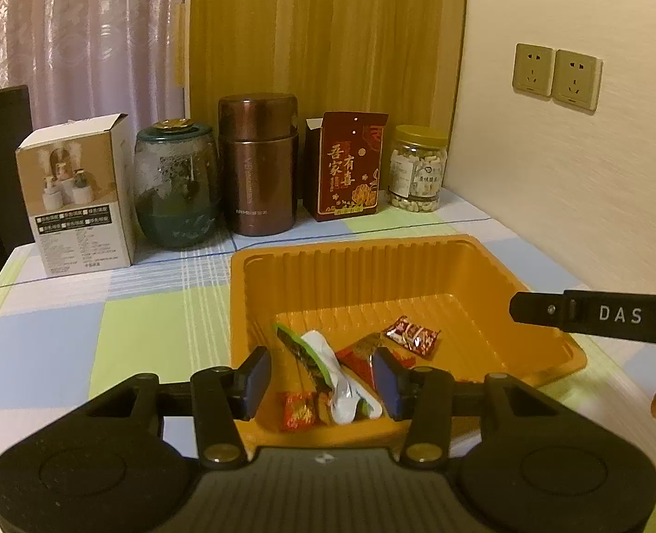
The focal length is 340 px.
Estimate the distance between the camera and the small red packet at (299, 409). I need it in inches.
Approximately 9.3 in

Tell me whether the red-and-white candy at (412, 336) is closer to the camera than the yellow lid at (422, 136). Answer yes or no.
Yes

Estimate the distance between the camera and the checked tablecloth at (102, 328). I need it in inches.
Approximately 11.8 in

Give me the direct distance from the checked tablecloth at (102, 328) to the red-and-orange packet at (361, 355). I need it in inches.
Approximately 10.4 in

Which is the more distant of the red-and-orange packet at (361, 355) and the brown metal canister at (261, 163)?
The brown metal canister

depth from camera for the green-and-white wrapper at (332, 370)
I need it in inches.
Approximately 10.3 in

Which one is more in the foreground, the orange tray at (470, 274) or the spot at (196, 354)?
The spot at (196, 354)

